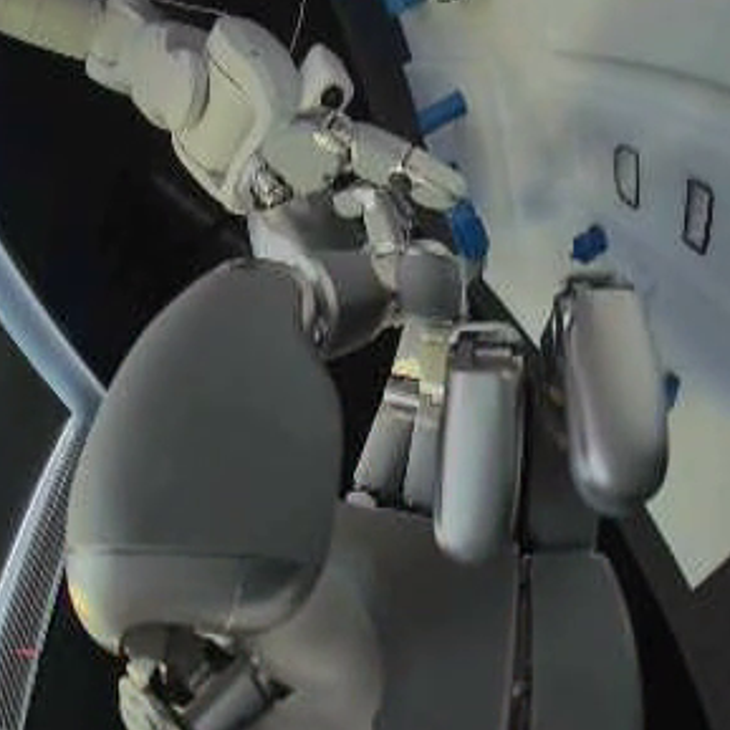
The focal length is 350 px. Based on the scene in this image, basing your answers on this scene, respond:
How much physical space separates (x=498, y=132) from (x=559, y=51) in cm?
9.4

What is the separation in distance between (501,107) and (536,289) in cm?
12.8

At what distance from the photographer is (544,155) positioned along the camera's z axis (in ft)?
0.561

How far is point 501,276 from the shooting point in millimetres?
333

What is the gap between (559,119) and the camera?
0.142 metres

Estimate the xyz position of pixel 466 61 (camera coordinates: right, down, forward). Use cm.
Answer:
(7.8, -17.1, 19.8)

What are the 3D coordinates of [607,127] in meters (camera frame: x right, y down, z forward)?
(0.109, -0.078, 0.112)

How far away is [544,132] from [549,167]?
1.9 centimetres

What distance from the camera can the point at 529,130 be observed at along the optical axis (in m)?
0.172

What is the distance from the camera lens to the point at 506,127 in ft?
0.637

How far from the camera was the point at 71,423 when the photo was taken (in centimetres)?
125.1

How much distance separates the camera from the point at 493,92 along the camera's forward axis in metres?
0.186

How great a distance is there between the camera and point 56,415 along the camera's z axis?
1.198m

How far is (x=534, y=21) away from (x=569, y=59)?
0.082 feet

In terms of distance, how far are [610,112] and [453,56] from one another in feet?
0.495

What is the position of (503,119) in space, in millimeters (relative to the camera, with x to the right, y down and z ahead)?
(97, -128, 193)

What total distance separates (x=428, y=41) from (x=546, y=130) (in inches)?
5.90

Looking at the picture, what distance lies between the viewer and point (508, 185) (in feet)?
0.757
